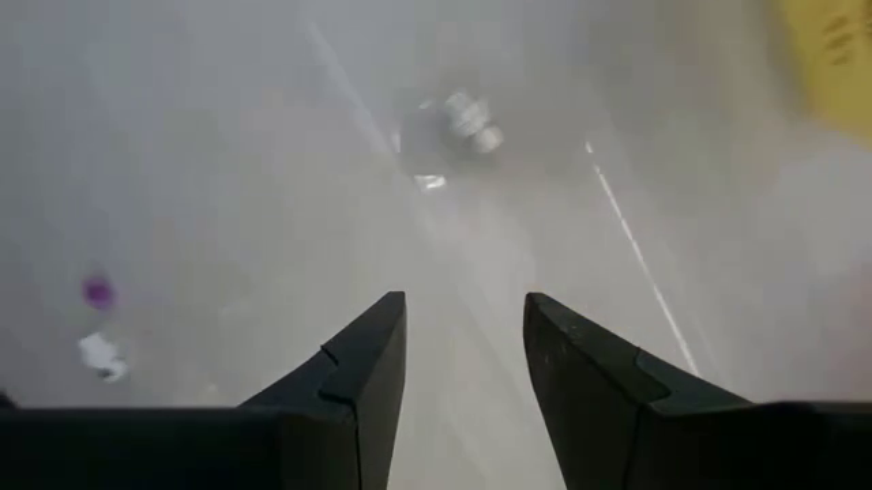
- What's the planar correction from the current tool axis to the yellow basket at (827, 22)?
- 143 mm to the right, 76 mm up
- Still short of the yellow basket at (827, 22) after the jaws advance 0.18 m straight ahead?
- no
